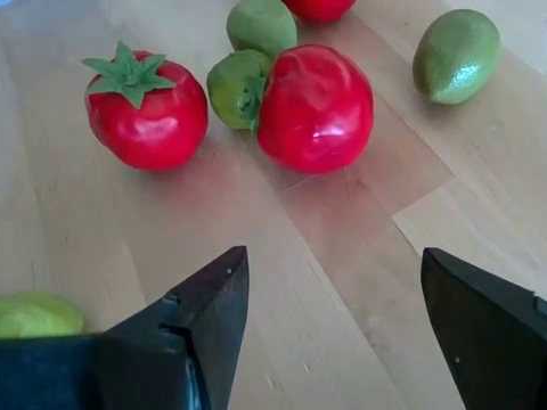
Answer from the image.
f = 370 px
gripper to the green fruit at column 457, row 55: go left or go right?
Right
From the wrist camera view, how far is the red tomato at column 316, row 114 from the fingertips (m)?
0.098 meters
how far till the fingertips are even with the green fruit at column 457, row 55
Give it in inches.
5.3 inches
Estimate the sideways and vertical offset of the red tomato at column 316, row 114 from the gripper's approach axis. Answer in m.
Left: 0.005 meters, up: 0.033 meters
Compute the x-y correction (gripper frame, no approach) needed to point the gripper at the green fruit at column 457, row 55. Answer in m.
Right: 0.077 meters, up: 0.062 meters
